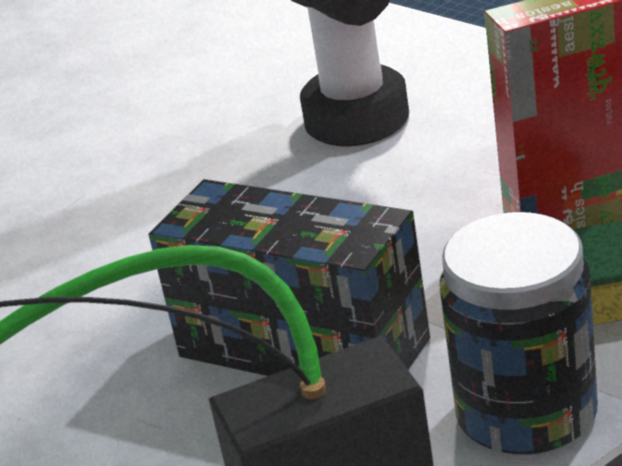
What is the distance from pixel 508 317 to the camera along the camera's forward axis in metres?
0.80

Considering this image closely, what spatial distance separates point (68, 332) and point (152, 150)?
251 mm

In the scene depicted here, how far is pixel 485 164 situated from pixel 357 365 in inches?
16.46

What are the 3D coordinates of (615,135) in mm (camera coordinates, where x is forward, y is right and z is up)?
(999, 208, 67)

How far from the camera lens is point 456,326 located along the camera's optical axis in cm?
82.2

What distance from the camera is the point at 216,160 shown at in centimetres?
120.8

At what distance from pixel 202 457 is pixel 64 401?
0.12 meters

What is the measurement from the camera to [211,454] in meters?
0.90

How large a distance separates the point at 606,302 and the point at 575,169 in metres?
0.11

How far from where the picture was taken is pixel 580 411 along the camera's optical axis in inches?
33.29

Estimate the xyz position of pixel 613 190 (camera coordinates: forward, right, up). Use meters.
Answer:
(1.021, 0.211, 0.030)

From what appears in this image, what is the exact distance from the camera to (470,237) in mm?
838

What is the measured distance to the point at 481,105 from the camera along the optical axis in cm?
121.8

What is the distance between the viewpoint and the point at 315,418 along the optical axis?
2.378 ft

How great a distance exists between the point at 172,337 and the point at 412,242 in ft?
0.64

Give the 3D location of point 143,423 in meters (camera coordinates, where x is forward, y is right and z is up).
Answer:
(0.936, -0.106, -0.121)

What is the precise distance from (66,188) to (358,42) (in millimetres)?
268

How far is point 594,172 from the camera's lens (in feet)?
3.31
